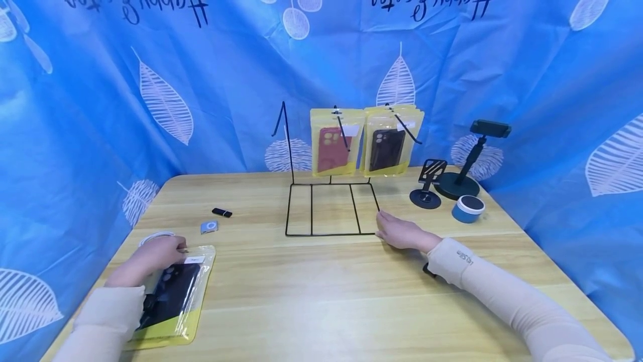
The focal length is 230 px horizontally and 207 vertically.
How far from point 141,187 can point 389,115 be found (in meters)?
0.687

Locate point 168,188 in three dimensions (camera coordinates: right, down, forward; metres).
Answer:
(-0.477, 0.025, 0.725)

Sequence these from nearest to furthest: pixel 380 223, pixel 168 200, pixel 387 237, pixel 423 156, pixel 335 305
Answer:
pixel 335 305 → pixel 387 237 → pixel 380 223 → pixel 168 200 → pixel 423 156

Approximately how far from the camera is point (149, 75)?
56.2 centimetres

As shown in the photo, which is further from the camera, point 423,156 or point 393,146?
point 423,156

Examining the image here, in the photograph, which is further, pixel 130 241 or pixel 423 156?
pixel 423 156

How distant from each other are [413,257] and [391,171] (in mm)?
244

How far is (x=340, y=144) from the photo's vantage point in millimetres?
555

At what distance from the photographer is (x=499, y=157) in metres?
0.688

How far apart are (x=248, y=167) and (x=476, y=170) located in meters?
0.768

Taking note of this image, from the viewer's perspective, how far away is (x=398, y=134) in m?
0.544

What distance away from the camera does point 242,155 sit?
74.0 centimetres

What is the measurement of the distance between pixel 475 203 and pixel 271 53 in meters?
0.651

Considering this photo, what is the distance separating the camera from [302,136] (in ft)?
2.405

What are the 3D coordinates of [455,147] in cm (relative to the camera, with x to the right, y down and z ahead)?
(45.6, -12.7, 79.6)

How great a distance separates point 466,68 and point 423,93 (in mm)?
116

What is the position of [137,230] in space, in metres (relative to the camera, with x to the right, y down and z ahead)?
(-0.479, 0.140, 0.605)

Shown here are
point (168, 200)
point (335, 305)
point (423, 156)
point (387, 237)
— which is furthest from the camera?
point (423, 156)

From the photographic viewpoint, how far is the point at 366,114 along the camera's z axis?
51.3 centimetres

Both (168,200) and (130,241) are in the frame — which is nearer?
(130,241)

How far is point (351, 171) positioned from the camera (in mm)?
640

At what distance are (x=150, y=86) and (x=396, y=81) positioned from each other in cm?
62.8

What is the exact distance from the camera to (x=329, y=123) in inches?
20.28
